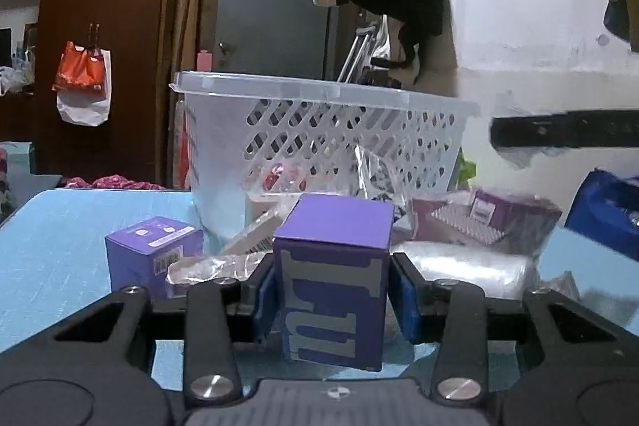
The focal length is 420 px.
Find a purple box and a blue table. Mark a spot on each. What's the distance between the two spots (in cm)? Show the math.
Purple box: at (332, 286), depth ≈ 12.7 cm
Blue table: at (15, 275), depth ≈ 21.0 cm
Difference across the image ≈ 21.2 cm
Depth difference = 21.0 − 12.7 = 8.3 cm
Total distance = √(difference across the image² + depth difference²) = √(21.2² + 8.3²) = 22.8 cm
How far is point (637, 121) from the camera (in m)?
0.164
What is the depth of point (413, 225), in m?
0.264
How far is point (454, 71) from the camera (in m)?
1.319
